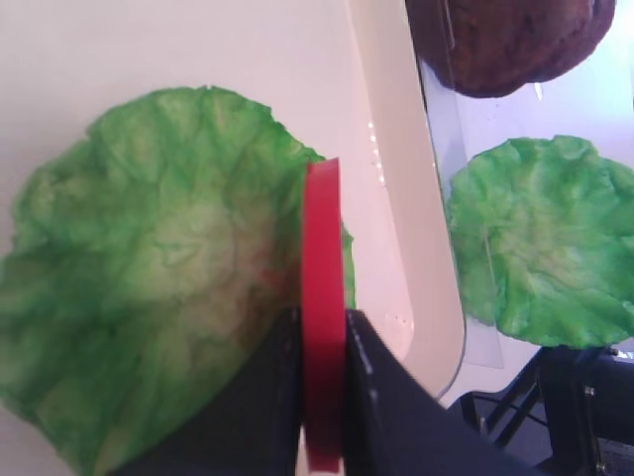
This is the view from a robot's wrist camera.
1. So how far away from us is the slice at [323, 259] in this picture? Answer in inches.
4.0 inches
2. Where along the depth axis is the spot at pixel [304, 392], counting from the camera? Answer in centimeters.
9.9 centimeters
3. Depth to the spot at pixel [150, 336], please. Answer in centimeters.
13.5 centimeters
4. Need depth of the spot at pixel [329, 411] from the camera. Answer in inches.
3.9 inches
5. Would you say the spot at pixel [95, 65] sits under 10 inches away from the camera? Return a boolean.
True
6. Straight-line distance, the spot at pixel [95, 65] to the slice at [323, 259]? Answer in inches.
3.8 inches
